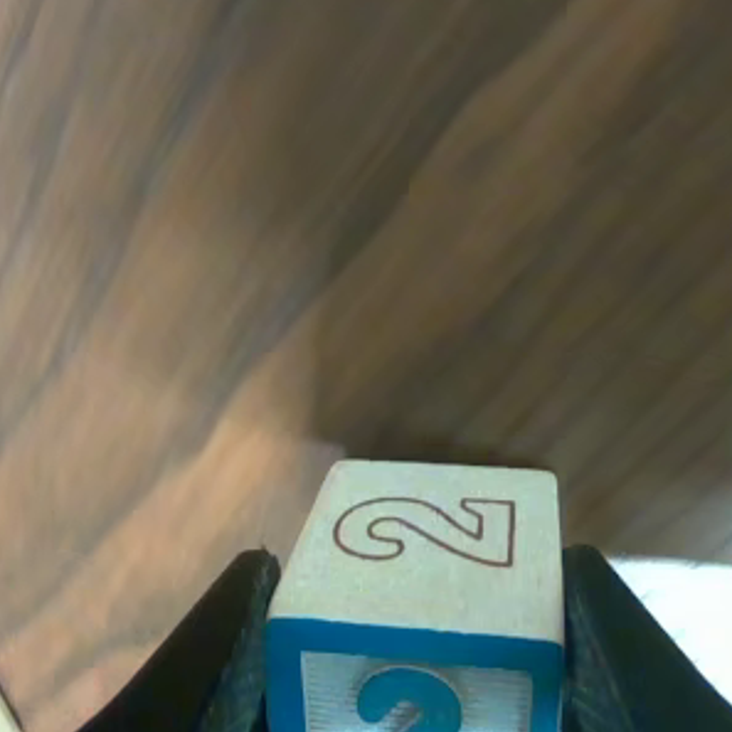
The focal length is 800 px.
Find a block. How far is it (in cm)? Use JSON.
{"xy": [417, 602], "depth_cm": 7.4}
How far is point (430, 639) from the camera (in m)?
0.071
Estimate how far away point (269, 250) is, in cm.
10.5
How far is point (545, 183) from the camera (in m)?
0.088
